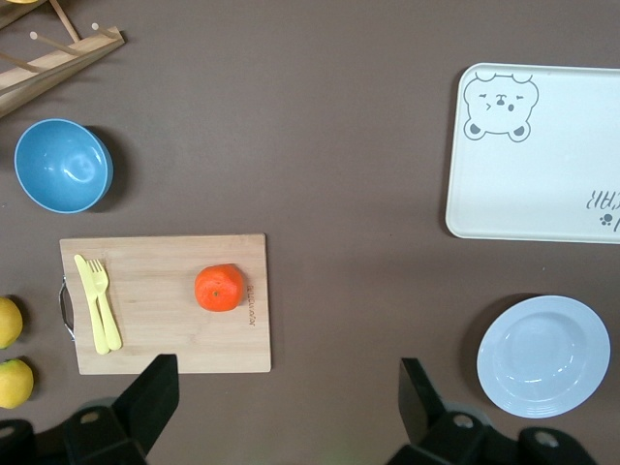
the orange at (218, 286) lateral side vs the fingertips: left
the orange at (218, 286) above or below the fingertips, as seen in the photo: above
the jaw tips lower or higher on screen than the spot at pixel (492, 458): higher
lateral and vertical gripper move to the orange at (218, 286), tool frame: left: 130 mm; down: 45 mm
